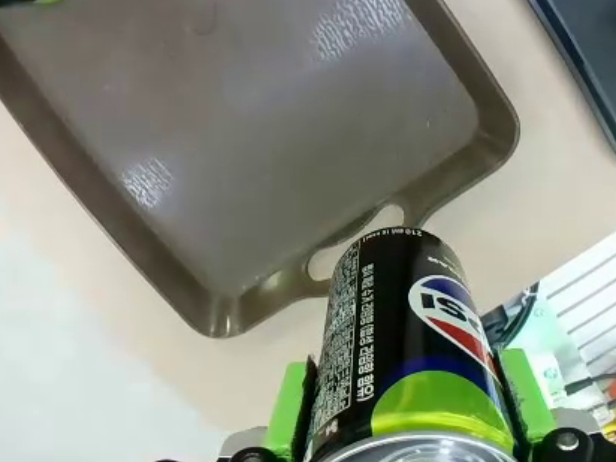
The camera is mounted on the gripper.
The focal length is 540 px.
direct distance the black soda can at (408, 331)–the spot at (610, 136) (centimetres): 29.4
depth at the black soda can at (408, 331) (centimetres): 12.3
direct distance the spot at (373, 15)–the brown tray at (262, 96) (centimetres): 9.2
depth at the brown tray at (262, 96) (centimetres): 36.0
the spot at (610, 136) z distance from camera (centimetres): 33.2
the spot at (308, 109) camera depth (centimetres): 36.0
the spot at (301, 114) camera range (centimetres): 36.2
the spot at (292, 302)/the spot at (435, 287) farther from lens: spot at (292, 302)
